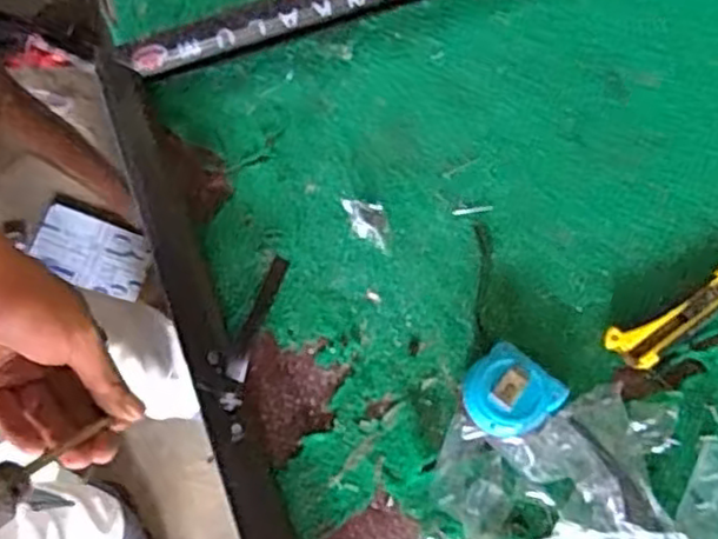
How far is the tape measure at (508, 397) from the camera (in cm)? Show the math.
Edge pixels: (470, 367), (544, 424)
Physical size ≈ 7.4 cm
Apparent size = √((544 - 470)² + (424 - 367)²) = 93 px
Focal length ≈ 810 px
Distance from the camera = focal length · physical size / apparent size = 810 · 7.4 / 93 = 64.5 cm
